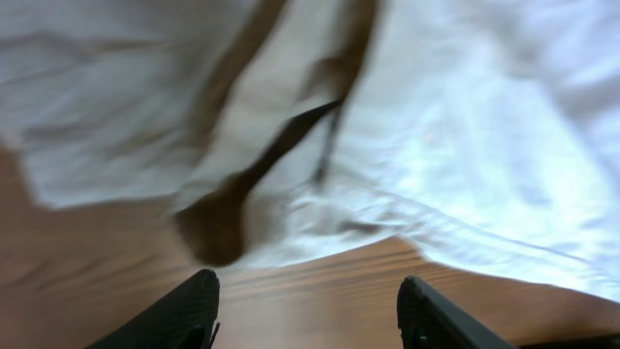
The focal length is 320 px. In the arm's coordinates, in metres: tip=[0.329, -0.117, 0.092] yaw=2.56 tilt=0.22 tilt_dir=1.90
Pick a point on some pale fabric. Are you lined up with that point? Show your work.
Pale fabric: pixel (475, 165)
Spot straight below the gripper: (279, 136)
Offset right in the picture: about 0.133 m
Offset up in the picture: about -0.032 m
Picture right, in the arm's axes = (cos(yaw), sin(yaw)) = (cos(2.56), sin(2.56)) = (-0.836, 0.549)
Picture up, in the arm's axes = (-sin(yaw), cos(yaw)) = (-0.549, -0.836)
Move = offset right * picture right + offset up * picture up = 0.133 * (-0.836, 0.549) + (-0.032) * (-0.549, -0.836) = (-0.094, 0.100) m
Target = tip + move = (0.329, -0.117) + (-0.094, 0.100) = (0.235, -0.017) m
Length of the move = sqrt((-0.094)^2 + 0.100^2) = 0.137 m
Lined up (within 0.02 m)? 0.137 >= 0.02, so no
